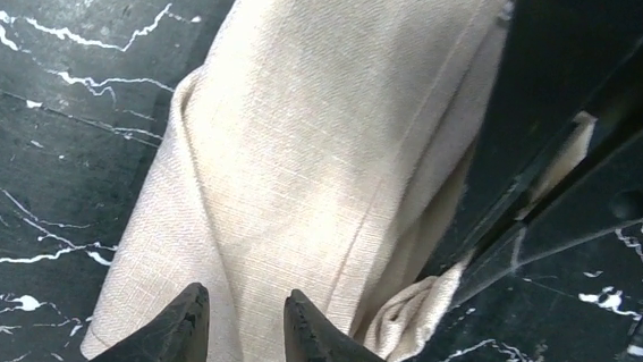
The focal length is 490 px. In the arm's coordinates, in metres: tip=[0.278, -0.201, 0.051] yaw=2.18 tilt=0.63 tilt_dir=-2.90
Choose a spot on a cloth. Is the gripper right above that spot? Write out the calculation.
Cloth: pixel (305, 177)
Where the gripper would land: (227, 267)
Gap right in the image ~ 0.029 m
Gap up in the image ~ 0.030 m
Image right, in the arm's axes = (cos(yaw), sin(yaw)) = (cos(2.18), sin(2.18)) = (-0.572, 0.820)
Image up, in the arm's axes = (-sin(yaw), cos(yaw)) = (-0.820, -0.572)
Move = gap right * image right + gap up * image up = 0.029 * (-0.572, 0.820) + 0.030 * (-0.820, -0.572) = (-0.041, 0.007) m
Goal = tip + move = (0.278, -0.201) + (-0.041, 0.007) = (0.237, -0.194) m
Length of the move = sqrt((-0.041)**2 + 0.007**2) = 0.042 m
Lined up (within 0.02 m)? 0.042 >= 0.02, so no
